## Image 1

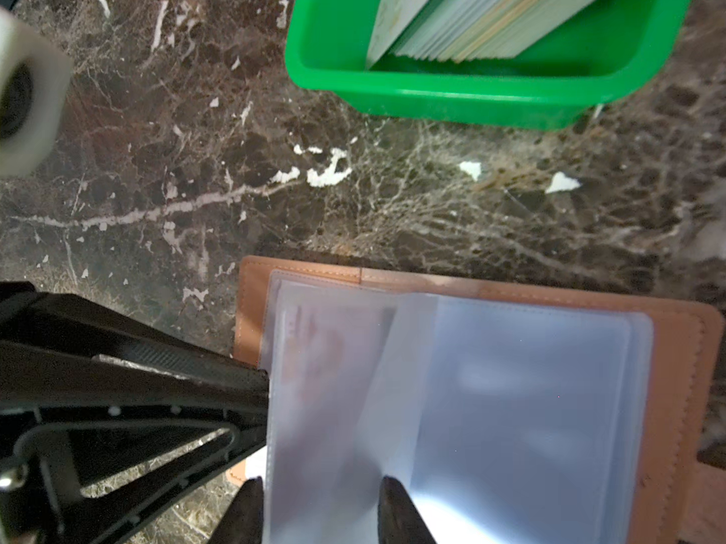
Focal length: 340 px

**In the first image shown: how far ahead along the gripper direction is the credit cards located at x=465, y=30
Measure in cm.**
roughly 6.6 cm

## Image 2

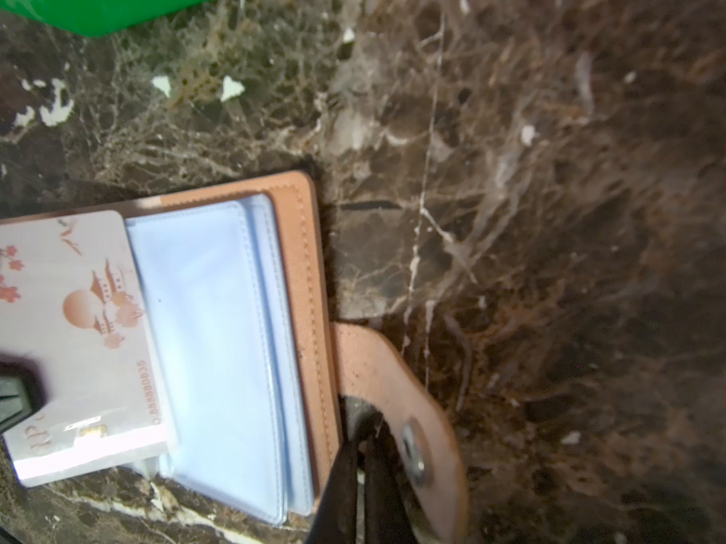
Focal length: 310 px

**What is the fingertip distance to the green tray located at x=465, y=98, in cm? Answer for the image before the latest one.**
roughly 10.8 cm

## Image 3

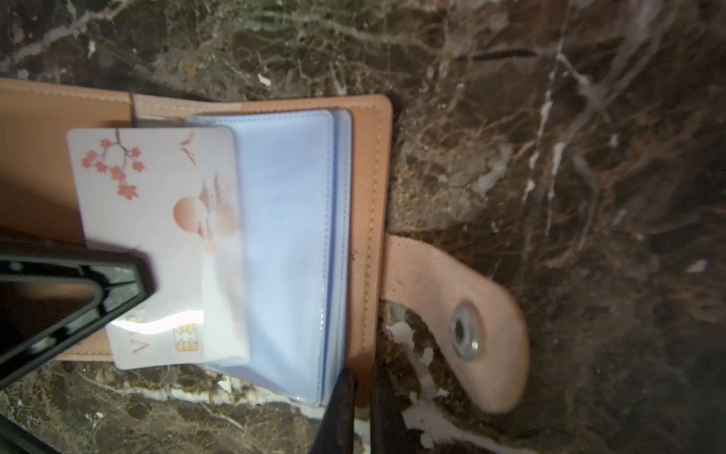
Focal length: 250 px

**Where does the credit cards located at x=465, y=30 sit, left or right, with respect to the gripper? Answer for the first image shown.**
right

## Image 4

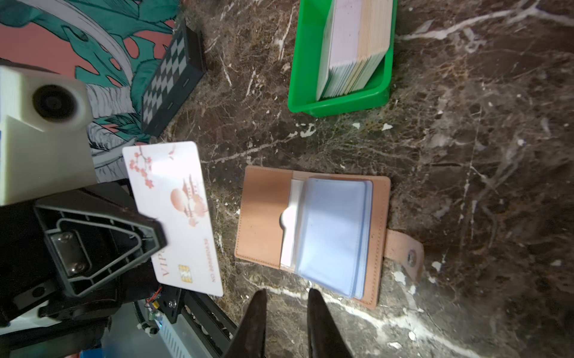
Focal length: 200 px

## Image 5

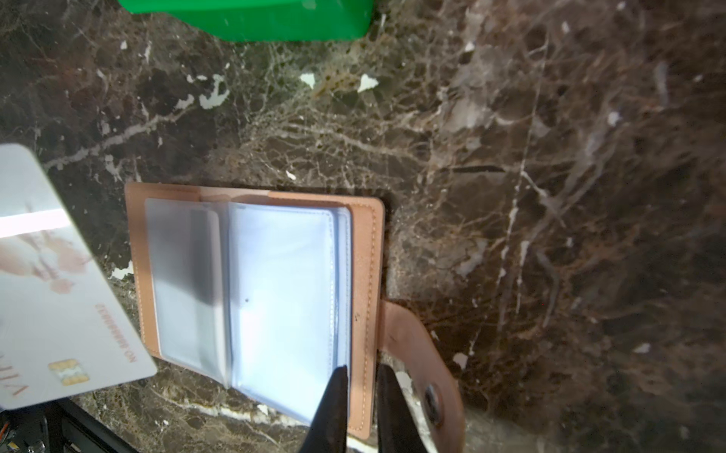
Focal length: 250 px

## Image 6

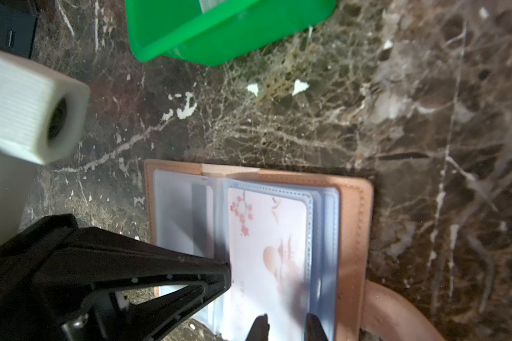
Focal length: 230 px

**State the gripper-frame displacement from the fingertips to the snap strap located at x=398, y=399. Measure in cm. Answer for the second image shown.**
right: 1.2 cm, up: 2.2 cm, forward: 0.1 cm

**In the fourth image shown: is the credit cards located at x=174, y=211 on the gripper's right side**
no

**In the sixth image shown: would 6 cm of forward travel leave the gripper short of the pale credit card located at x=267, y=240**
no

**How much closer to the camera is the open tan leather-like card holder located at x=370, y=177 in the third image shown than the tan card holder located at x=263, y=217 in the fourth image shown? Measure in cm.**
14.5 cm

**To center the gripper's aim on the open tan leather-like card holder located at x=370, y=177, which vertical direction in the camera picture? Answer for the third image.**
up

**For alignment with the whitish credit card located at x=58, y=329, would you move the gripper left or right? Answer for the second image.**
left

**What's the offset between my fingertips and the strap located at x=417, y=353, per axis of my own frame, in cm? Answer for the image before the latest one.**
right: 2.2 cm, up: 0.9 cm, forward: 0.3 cm

